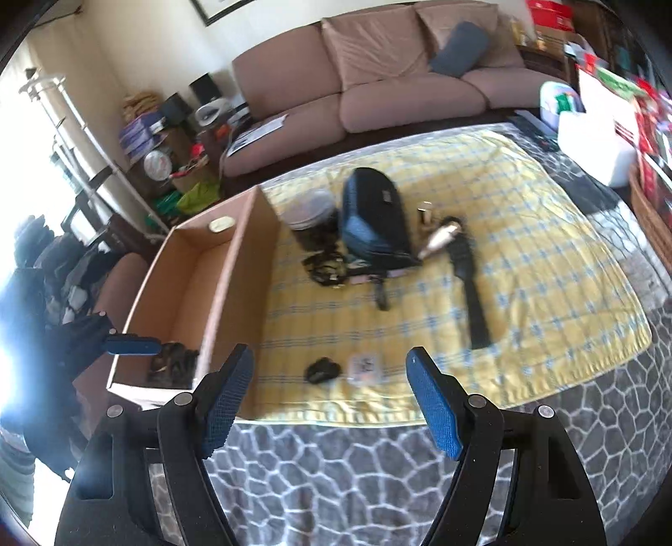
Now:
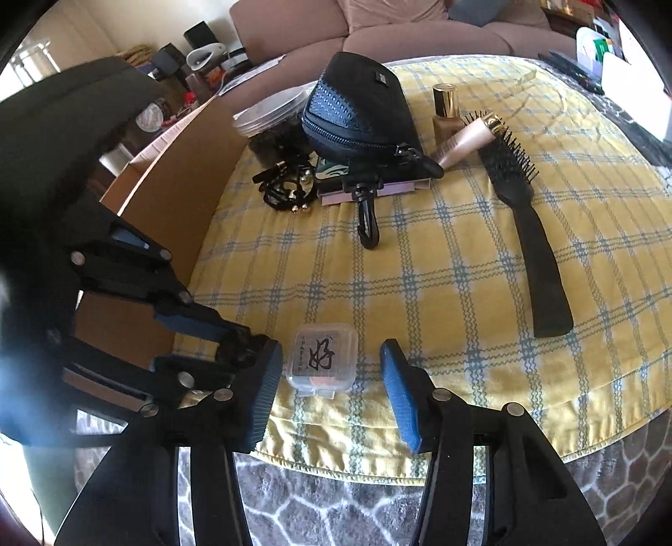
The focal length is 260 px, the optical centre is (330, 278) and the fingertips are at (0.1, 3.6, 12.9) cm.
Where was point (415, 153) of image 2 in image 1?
[406, 255]
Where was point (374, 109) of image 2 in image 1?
[384, 232]
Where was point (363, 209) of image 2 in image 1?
[378, 289]
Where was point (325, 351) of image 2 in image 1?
[368, 363]
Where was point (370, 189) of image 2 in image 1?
[381, 277]
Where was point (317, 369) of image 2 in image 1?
[365, 371]
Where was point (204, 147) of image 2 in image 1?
[259, 235]
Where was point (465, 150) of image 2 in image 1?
[435, 248]
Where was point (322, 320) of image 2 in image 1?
[362, 350]
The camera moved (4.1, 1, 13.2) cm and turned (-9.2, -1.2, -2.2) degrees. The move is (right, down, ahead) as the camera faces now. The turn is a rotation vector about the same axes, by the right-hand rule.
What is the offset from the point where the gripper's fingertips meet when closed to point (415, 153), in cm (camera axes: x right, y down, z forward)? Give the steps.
In image 1: (406, 255)
Lens distortion: too large to triangulate
Depth by eye ≈ 14.4 cm
Right of the camera ≈ 5.4 cm
Down from the camera ≈ -8.0 cm
From the fingertips = (right, down, depth) - fingertips = (5.4, -8.0, 14.4) - (0.1, 3.6, 12.9) = (5.3, -11.6, 1.5) cm
Between the fingers? no
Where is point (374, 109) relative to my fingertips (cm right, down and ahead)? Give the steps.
In image 1: (384, 232)
Lens distortion: too large to triangulate
Depth by eye ≈ 13.3 cm
Right of the camera ≈ 2.7 cm
Down from the camera ≈ -10.4 cm
From the fingertips = (right, down, depth) - fingertips = (2.7, -10.4, 13.3) - (0.1, 3.6, 12.9) = (2.6, -14.0, 0.4) cm
Between the fingers? no
